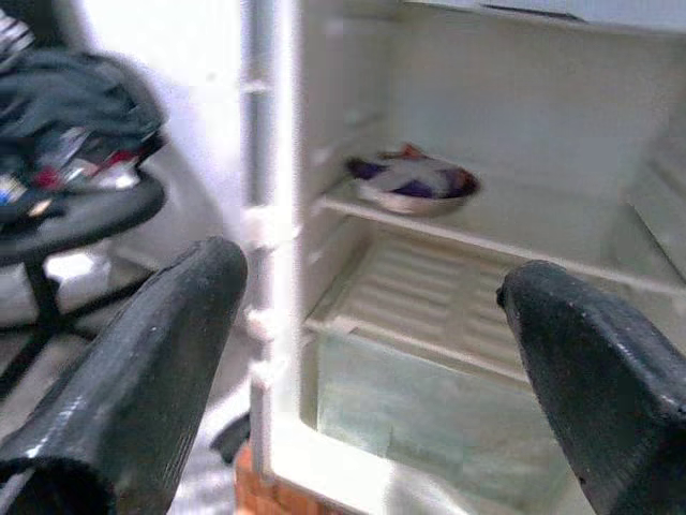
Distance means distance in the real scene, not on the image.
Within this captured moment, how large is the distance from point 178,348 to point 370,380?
53.4cm

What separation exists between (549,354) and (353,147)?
0.476m

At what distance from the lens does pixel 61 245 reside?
2.515 ft

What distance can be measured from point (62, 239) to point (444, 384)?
27.27 inches

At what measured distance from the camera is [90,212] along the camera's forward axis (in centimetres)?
80.9

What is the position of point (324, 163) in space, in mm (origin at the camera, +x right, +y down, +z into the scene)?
(-20, -98, 469)

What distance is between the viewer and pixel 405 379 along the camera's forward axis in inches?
21.56

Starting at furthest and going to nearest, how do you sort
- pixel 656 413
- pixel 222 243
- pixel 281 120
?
pixel 281 120, pixel 222 243, pixel 656 413

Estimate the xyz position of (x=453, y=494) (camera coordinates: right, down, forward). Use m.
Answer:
(0.159, 0.343, 0.616)

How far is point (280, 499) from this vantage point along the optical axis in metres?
0.676

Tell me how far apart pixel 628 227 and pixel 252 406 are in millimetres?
547

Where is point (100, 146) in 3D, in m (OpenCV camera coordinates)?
(-0.464, -0.205, 0.824)

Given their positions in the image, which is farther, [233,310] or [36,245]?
[36,245]

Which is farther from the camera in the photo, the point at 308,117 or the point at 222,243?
the point at 308,117

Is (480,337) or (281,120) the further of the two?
(480,337)

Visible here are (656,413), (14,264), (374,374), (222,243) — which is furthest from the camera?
(14,264)

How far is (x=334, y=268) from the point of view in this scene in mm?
592

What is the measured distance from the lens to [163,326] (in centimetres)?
6.5

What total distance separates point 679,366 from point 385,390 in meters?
0.541

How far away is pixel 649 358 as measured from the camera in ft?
0.203

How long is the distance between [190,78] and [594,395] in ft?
3.353

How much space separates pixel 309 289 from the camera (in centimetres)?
52.6

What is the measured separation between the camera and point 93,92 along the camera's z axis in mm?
856
